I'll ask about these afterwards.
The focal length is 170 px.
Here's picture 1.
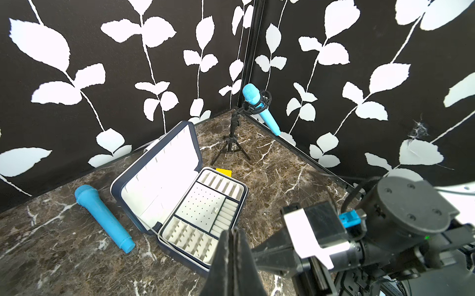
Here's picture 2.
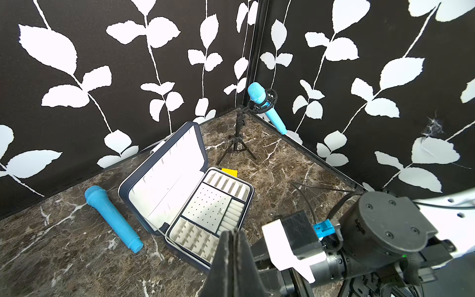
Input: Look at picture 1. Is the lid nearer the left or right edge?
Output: left
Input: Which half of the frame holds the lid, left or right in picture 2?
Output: left
